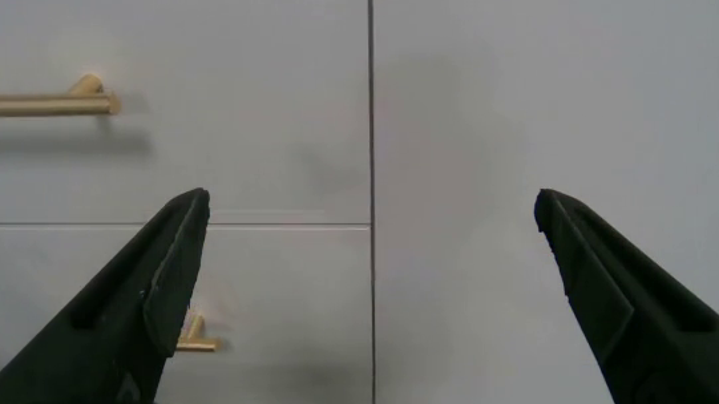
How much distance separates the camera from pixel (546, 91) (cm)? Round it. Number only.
26
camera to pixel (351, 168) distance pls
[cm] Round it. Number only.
29
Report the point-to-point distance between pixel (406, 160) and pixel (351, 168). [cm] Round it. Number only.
4
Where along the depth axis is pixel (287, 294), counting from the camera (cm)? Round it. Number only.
38
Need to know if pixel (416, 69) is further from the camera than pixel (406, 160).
No.
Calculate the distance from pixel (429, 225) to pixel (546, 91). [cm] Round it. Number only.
12
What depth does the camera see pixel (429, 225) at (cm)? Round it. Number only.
33
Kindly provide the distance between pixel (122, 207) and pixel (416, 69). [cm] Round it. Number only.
22
